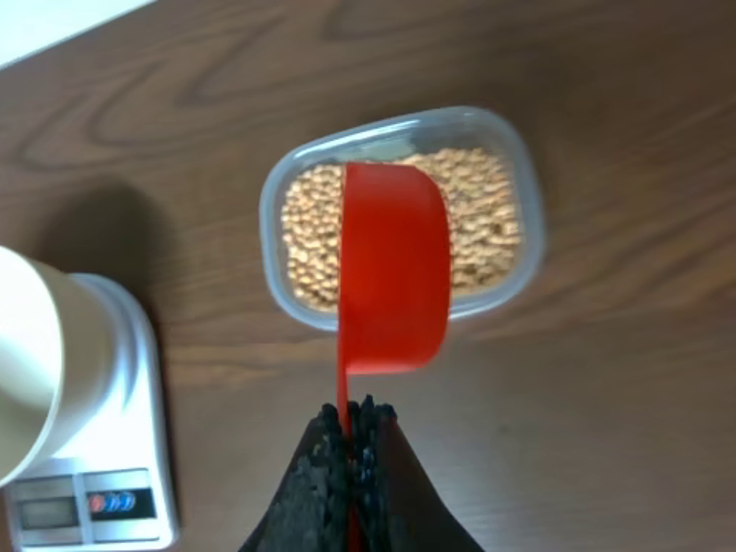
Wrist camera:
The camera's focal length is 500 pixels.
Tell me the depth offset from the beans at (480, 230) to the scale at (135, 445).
About 7.4 cm.
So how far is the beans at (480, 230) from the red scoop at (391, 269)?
About 20.5 cm.
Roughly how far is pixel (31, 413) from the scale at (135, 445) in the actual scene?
About 9.6 cm.
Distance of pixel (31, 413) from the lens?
About 38.2 cm.
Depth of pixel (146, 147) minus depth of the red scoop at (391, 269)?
About 32.4 cm.
